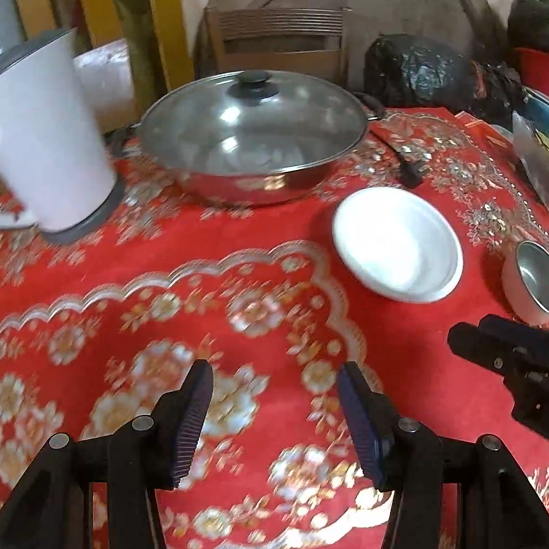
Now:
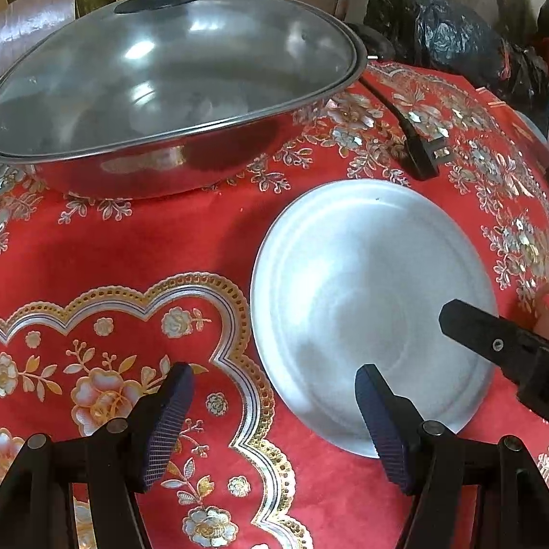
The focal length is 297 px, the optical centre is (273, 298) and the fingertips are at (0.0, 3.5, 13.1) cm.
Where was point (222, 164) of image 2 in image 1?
[300, 188]
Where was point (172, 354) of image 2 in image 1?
[291, 279]
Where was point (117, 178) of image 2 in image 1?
[242, 192]
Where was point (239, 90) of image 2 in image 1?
[296, 143]
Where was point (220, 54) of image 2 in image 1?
[284, 121]
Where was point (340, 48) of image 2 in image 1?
[356, 114]
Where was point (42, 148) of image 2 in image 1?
[181, 166]
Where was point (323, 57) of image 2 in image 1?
[346, 120]
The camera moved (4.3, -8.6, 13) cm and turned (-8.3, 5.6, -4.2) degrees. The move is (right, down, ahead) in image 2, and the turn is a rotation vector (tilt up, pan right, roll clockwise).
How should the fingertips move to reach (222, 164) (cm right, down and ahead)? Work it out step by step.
Same point in image 1: (300, 188)
Lens distortion: too large to triangulate
Depth ≈ 13.6 cm
Right of the camera ≈ -2.6 cm
Down from the camera ≈ -6.7 cm
Offset = (right, down, depth) − fingertips = (-2.6, -6.7, 13.6) − (0.0, 3.5, 13.1) = (-2.6, -10.2, 0.5) cm
Would closing now pinch that exact spot? no
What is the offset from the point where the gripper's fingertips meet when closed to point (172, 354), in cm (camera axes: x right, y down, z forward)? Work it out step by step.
Same point in image 1: (291, 279)
Lens distortion: small
Corrected for the turn = (291, 279) rotated by (8.3, -5.6, 4.2) degrees = (265, 235)
Disparity in y = 235 − 354 = -119 px
Pixels from centre = 235 − 298 = -63 px
Depth = (focal length × move down − pixels from centre × move ahead) ÷ disparity = (297 × (-8.6) − (-63) × 13) ÷ (-119) = (-2554.2 − (-819)) ÷ (-119) = -1735.2 ÷ (-119) = 14.6 cm
Right of the camera ≈ -5.2 cm
Down from the camera ≈ 2.9 cm
Offset = (right, down, depth) − fingertips = (-5.2, 2.9, 14.6) − (0.0, 3.5, 13.1) = (-5.2, -0.6, 1.5) cm
Would closing now pinch that exact spot? no
